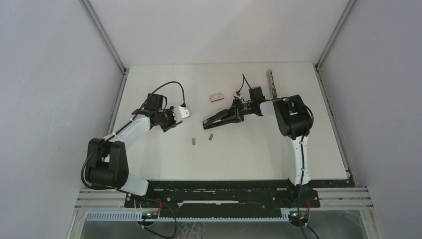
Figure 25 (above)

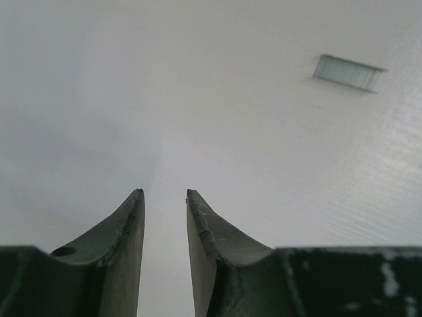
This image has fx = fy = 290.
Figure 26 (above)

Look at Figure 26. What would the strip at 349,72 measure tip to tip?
34 millimetres.
